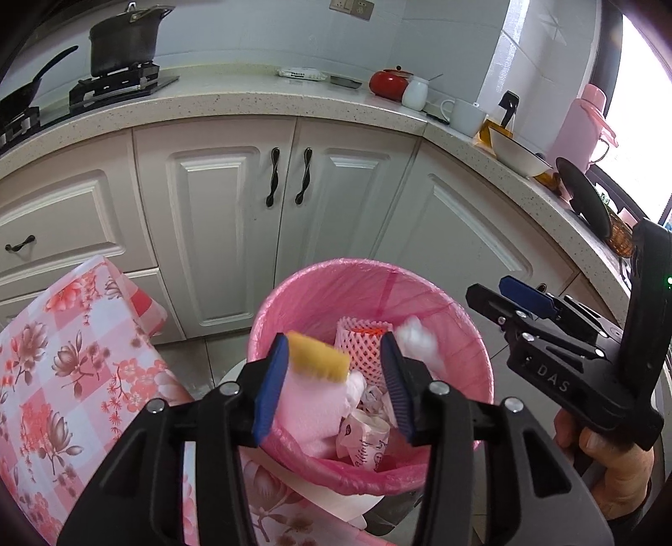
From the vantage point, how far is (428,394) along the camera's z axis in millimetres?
73

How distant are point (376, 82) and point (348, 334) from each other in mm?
818

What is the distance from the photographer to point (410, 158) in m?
0.563

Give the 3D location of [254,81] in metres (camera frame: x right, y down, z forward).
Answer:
(-0.183, -0.443, 0.446)

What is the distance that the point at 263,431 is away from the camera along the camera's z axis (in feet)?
0.223

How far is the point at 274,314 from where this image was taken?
23.4cm

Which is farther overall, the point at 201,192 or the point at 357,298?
the point at 201,192

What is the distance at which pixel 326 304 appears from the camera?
0.317 metres

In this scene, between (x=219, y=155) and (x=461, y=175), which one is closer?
(x=219, y=155)

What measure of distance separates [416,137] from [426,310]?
16.80 inches

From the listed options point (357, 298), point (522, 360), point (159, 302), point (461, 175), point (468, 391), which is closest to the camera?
point (522, 360)

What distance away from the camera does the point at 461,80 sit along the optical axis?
1.828ft

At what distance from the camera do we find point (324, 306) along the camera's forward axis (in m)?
0.318

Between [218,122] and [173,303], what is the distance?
0.482 metres

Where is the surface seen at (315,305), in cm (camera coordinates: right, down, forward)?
(-2.2, 3.4, 30.5)

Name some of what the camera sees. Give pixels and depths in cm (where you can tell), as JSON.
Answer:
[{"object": "pink floral cloth", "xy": [63, 370]}, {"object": "pink bag", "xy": [457, 318], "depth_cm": 26.8}, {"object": "yellow sponge", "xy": [318, 355]}]

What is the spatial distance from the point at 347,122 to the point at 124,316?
1.601 feet

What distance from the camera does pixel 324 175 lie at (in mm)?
518
